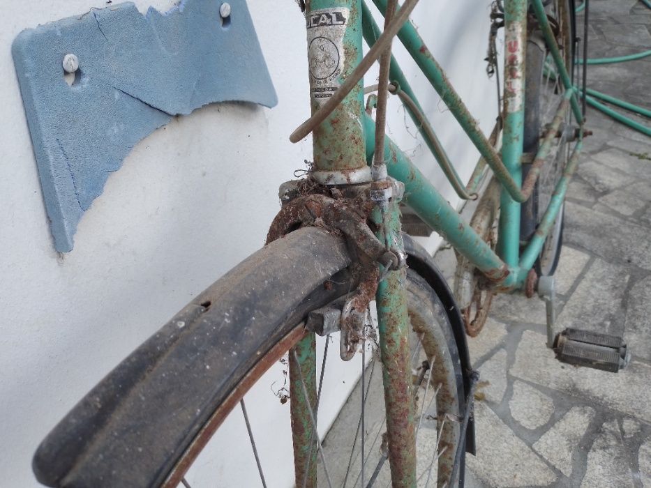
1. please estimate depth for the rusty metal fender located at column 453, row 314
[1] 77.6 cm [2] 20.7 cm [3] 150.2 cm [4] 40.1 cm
[1] 77.6 cm
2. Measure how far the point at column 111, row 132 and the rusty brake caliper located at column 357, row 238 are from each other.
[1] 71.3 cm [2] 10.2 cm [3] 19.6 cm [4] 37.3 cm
[3] 19.6 cm
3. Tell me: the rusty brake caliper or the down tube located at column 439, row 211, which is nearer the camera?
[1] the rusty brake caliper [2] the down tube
[1] the rusty brake caliper
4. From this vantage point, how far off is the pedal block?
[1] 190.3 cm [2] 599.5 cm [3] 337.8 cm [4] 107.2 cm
[4] 107.2 cm
